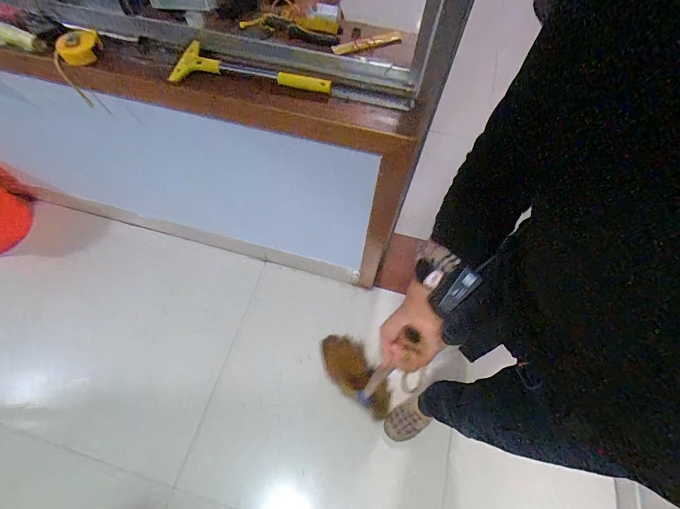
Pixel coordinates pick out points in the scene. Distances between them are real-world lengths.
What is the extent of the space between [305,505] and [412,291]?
0.997 metres

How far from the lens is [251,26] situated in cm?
66.2

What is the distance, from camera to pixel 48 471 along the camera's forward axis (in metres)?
1.030

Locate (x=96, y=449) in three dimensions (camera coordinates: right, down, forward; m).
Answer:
(-0.787, 0.632, 1.069)

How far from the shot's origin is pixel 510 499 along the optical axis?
3.692ft

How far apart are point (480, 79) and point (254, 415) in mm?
1162

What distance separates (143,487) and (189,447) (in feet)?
0.604

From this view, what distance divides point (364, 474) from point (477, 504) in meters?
0.396

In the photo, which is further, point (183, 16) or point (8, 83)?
point (8, 83)

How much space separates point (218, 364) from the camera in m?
1.205

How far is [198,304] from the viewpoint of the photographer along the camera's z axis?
123.7cm

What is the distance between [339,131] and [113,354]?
1080mm

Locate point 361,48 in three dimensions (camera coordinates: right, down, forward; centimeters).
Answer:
(4.3, -41.5, 66.7)

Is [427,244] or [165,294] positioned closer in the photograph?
[427,244]

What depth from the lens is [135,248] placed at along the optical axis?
1464 mm

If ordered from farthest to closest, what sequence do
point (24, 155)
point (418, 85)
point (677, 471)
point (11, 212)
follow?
point (11, 212) > point (24, 155) > point (418, 85) > point (677, 471)

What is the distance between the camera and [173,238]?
1.384 m

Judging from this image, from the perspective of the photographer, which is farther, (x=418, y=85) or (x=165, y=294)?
(x=165, y=294)

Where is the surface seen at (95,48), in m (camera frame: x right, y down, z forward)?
(-0.452, -0.381, 0.613)

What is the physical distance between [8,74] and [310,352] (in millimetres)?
1096

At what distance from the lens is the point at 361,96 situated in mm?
627

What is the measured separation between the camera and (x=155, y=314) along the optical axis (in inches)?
47.05

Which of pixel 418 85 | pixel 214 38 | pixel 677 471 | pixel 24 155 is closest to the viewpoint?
pixel 677 471
